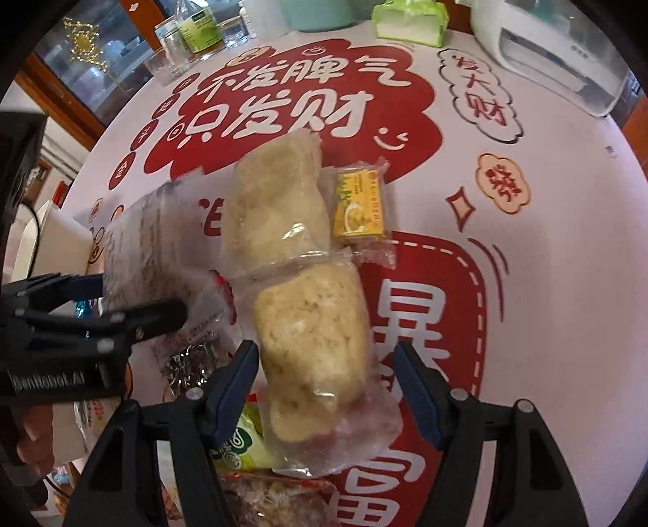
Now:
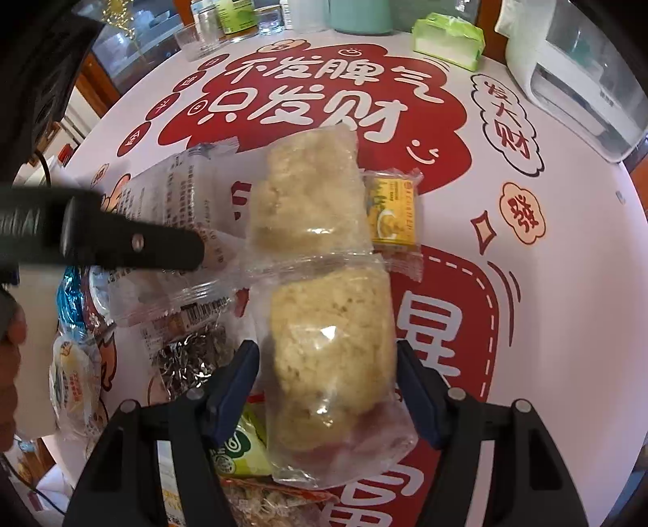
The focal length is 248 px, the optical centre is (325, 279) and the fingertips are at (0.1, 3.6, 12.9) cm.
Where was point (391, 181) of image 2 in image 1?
[355, 174]
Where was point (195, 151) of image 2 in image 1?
[162, 190]
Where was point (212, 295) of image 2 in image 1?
[205, 308]
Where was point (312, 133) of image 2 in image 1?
[275, 142]
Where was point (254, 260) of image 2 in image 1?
[230, 270]
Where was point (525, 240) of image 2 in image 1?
[508, 210]
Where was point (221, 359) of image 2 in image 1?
[219, 363]
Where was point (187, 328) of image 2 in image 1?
[190, 340]
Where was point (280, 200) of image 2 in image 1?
[246, 212]
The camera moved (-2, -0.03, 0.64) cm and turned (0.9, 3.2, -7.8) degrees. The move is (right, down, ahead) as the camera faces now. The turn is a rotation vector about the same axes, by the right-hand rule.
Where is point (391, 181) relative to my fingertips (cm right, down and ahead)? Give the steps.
In image 1: (355, 174)
Lens distortion: small
With the camera's turn undone = (355, 174) rotated by (-0.9, -3.2, 7.8) degrees = (354, 183)
Parallax in x = 354 - 391 = -37 px
Pixels from centre = 354 - 325 = 29 px
Depth = (focal length * move right - pixels from centre * move ahead) / parallax = (248 * (-2) - 29 * 0.64) / (-37) = (-496 - 18.56) / (-37) = -514.56 / (-37) = 13.9 cm
Right of the camera ~ 4.0 cm
Down from the camera ~ -6.0 cm
Offset = (right, down, depth) - fingertips = (4.0, -6.0, 13.9) - (0.1, 3.6, 12.9) = (3.9, -9.6, 1.0) cm
Would closing now pinch that exact spot? no
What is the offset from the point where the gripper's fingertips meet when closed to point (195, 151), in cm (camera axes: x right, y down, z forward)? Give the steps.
In image 1: (162, 190)
Lens distortion: too large to triangulate
Estimated depth ~ 12.5 cm
Right of the camera ~ -8.1 cm
Down from the camera ~ -8.0 cm
Offset = (right, down, depth) - fingertips = (-8.1, -8.0, 12.5) - (0.1, 3.6, 12.9) = (-8.2, -11.6, -0.4) cm
Would closing now pinch that exact spot? no
